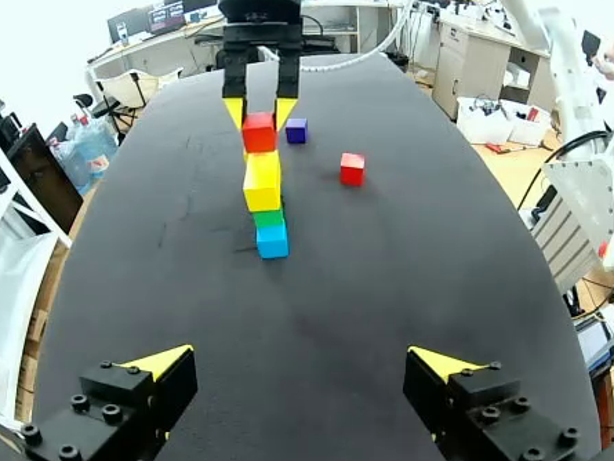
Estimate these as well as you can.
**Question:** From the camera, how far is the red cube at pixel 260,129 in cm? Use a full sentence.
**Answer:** The red cube at pixel 260,129 appears at a camera distance of 26.4 centimetres.

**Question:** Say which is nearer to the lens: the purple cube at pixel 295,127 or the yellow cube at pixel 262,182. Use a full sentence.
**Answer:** In the depth comparison of the purple cube at pixel 295,127 and the yellow cube at pixel 262,182, the closer one is the yellow cube.

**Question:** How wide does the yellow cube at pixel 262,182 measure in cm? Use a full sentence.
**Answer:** The yellow cube at pixel 262,182 is roughly 3.4 centimetres across.

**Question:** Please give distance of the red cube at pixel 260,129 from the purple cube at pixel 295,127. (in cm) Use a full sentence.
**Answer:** The distance from the red cube at pixel 260,129 to the purple cube at pixel 295,127 is 18.0 centimetres.

